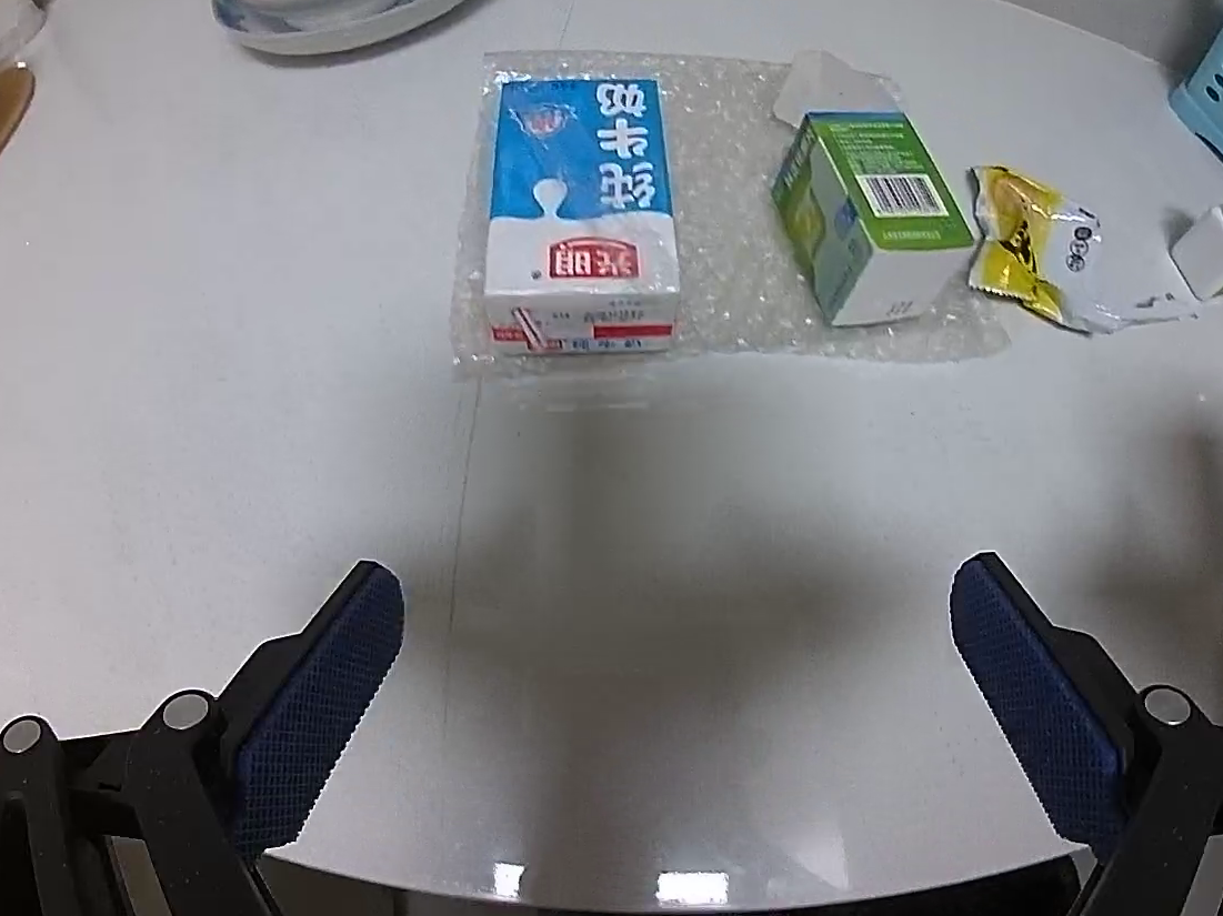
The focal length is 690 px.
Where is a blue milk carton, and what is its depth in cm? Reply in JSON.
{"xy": [583, 215], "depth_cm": 22.9}
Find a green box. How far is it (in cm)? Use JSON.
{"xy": [874, 215], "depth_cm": 23.1}
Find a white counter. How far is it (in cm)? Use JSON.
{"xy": [234, 378], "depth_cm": 23.6}
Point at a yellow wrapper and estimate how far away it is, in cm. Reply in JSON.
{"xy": [1031, 242], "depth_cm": 30.3}
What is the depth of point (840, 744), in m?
0.20
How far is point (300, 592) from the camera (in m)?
0.20
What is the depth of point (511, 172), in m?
0.23
